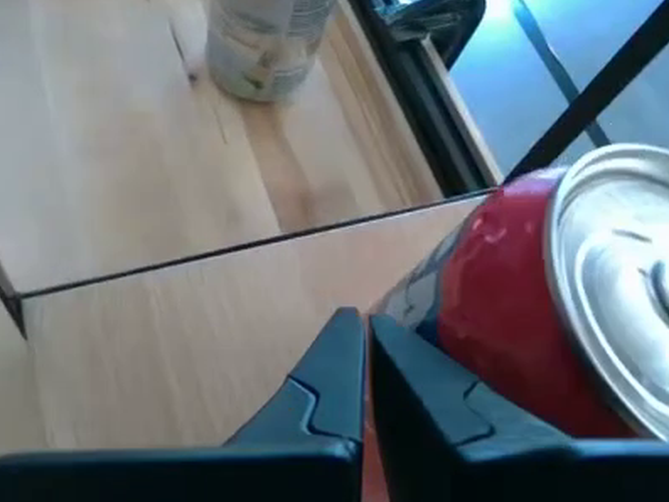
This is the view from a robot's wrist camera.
What's the as-the-crow-flies distance from point (607,0) to the red can @ (585,315)? No need to be exact.
A string stretched from point (607,0) to the red can @ (585,315) would measure 245cm.
How far is point (317,140) from me, looking through this camera? No need to be exact.
Along the camera's viewing axis, point (317,140) is 28cm out.
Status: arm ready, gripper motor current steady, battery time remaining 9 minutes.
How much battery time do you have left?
9 minutes
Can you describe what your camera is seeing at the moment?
I see a light wooden surface with a dark seam running across it, and my dark gripper fingers reach in from the bottom. A red drink can with a silver top is on the right, close to the fingers. A clear-looking container or jar stands at the top, and there are dark bars and a bluish area in the upper right.
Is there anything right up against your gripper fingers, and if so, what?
A drink can, at the right finger
When you look at this picture and think about how far things are from the camera, which would you say is nearer, the red can @ (585,315) or point (570,27)?
Checking the red can @ (585,315) against point (570,27), the one with less depth is the red can @ (585,315).
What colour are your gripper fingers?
Dark grey or black
